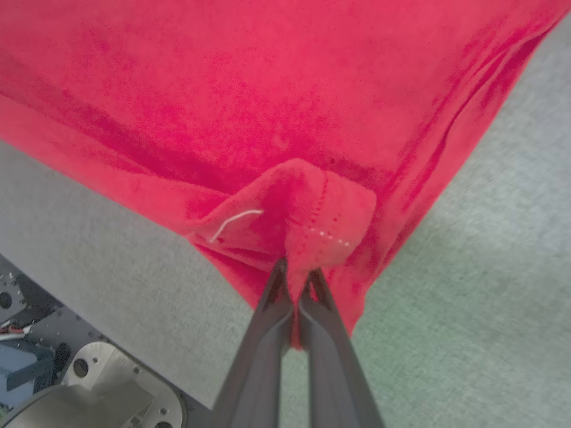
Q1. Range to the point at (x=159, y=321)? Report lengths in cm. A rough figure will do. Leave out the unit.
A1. 16

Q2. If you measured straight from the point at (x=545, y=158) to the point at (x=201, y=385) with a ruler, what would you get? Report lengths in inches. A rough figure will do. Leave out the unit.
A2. 8

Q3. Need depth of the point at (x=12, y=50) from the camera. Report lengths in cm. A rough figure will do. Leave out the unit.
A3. 15

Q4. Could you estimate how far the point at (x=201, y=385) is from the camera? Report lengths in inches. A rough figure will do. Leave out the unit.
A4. 6

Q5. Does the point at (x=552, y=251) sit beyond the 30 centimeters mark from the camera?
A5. no

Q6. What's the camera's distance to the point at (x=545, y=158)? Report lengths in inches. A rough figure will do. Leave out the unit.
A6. 4

